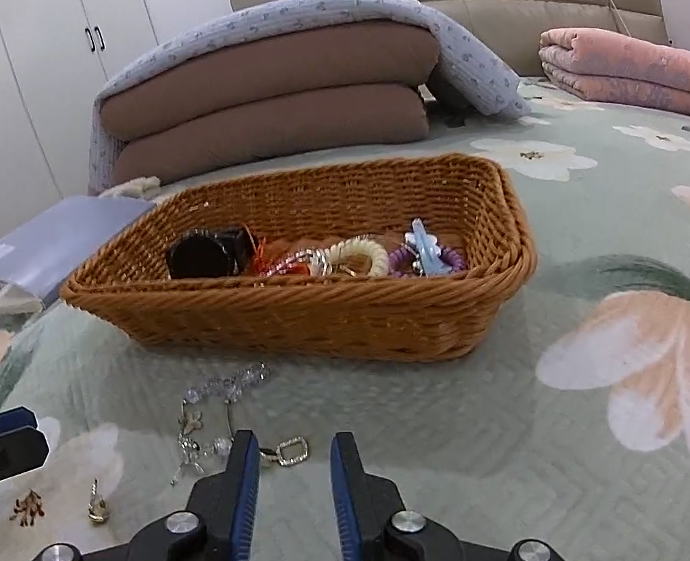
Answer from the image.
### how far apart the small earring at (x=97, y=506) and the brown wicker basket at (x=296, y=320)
around 6 inches

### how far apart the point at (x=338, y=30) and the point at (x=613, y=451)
around 27 inches

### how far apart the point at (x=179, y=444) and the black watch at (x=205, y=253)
around 5 inches

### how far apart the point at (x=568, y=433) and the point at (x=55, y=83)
around 70 inches

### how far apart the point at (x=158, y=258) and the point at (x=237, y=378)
around 6 inches

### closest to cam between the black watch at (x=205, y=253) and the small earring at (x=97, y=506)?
the small earring

